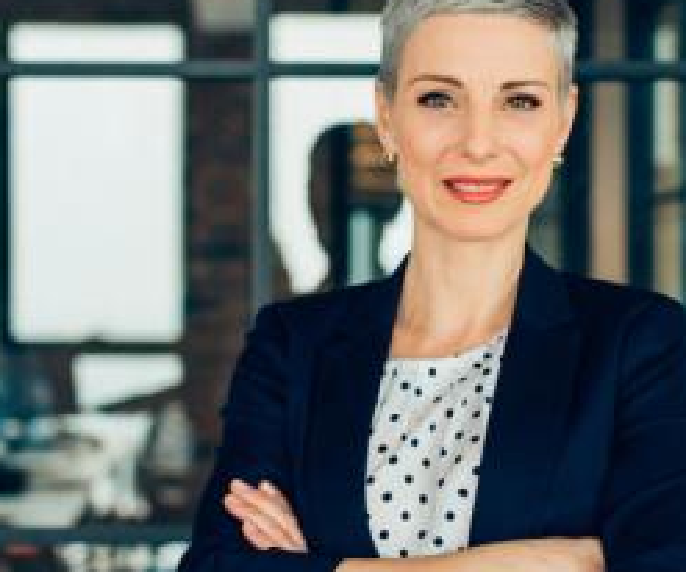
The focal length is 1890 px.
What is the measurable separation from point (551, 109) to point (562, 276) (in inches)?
7.0

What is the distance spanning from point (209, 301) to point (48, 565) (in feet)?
9.61

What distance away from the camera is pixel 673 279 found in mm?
7399

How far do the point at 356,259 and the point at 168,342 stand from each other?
238 centimetres

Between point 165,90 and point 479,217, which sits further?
point 165,90

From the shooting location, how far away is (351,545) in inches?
68.8

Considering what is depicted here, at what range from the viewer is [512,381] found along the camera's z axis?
1752 mm

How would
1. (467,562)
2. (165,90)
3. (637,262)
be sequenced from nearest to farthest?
(467,562) → (637,262) → (165,90)

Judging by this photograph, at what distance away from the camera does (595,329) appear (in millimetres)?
1774

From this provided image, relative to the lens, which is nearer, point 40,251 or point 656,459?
point 656,459

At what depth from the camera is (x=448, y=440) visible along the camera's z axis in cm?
178

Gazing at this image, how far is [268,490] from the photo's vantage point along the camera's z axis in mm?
1783

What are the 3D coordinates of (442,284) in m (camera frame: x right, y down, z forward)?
(0.10, 0.00, 1.83)

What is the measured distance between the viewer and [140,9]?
1048 centimetres

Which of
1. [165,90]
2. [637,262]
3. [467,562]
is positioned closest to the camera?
[467,562]

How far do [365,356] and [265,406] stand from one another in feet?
0.35

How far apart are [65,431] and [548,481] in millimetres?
7926

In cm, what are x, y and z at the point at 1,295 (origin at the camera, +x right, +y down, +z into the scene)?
(-187, 5, 1029)

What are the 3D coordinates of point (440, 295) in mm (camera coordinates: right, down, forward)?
(93, 10, 1837)

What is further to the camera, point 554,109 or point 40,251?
point 40,251

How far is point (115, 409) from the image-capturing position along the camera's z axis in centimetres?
998

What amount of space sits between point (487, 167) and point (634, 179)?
6.08 m

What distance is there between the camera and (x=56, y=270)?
1036 cm
